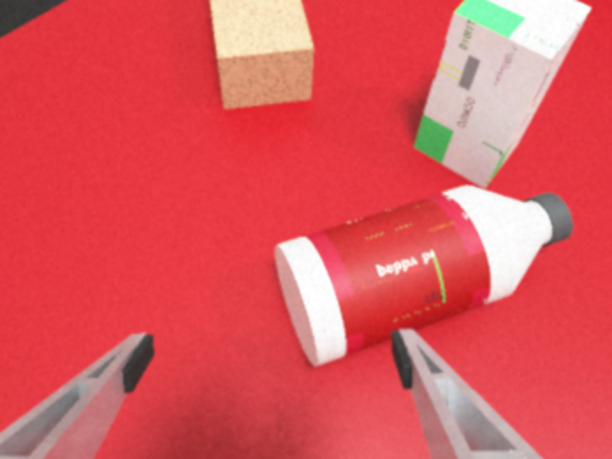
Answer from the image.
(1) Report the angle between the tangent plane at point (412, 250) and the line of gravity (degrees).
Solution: roughly 81°
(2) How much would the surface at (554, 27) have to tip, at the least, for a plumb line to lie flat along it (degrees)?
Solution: roughly 90°
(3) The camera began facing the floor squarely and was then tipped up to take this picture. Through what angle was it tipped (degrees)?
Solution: roughly 30°
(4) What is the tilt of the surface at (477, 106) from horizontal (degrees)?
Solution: roughly 90°
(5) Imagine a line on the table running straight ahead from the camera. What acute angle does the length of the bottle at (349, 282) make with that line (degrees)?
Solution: roughly 66°
